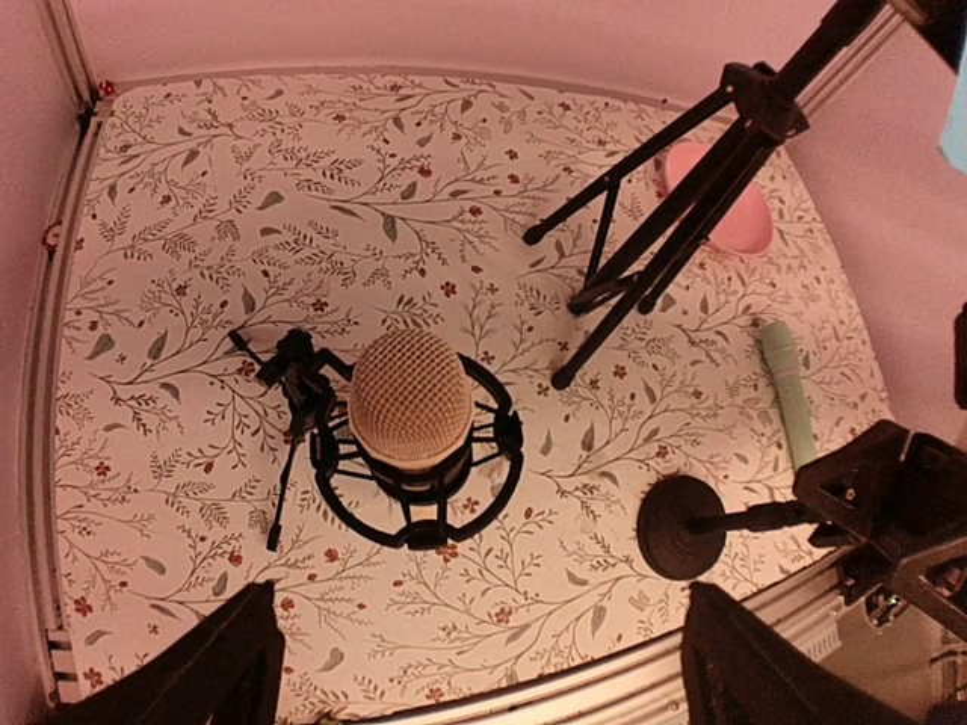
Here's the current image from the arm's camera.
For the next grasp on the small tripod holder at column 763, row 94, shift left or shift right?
right
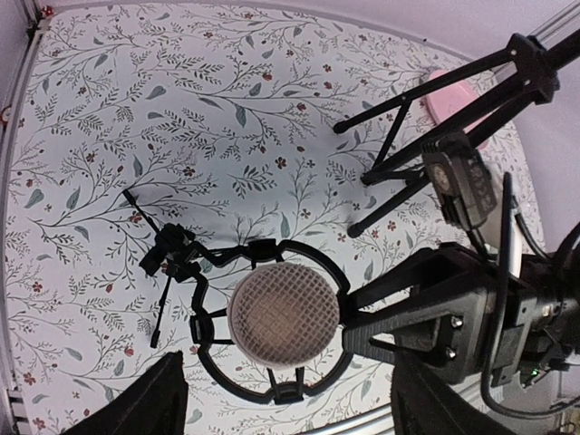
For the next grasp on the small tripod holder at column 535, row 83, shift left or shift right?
right
